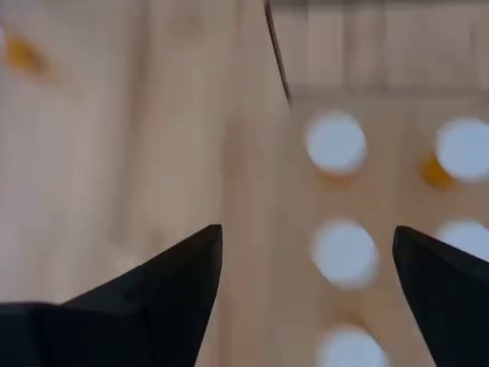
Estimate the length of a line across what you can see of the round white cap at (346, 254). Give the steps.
True span ≈ 4.4 cm
Edges: (321, 271), (371, 238)
Apparent span = √((371 − 321)² + (271 − 238)²) = 60 px
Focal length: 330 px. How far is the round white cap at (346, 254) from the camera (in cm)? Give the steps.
Distance = focal length × true span ÷ apparent span = 330 × 4.4 ÷ 60 = 24.2 cm
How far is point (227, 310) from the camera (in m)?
0.354
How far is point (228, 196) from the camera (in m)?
0.378
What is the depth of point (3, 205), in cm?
41.6
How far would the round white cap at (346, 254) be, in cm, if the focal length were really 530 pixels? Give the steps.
Distance = focal length × true span ÷ apparent span = 530 × 4.4 ÷ 60 = 38.9 cm
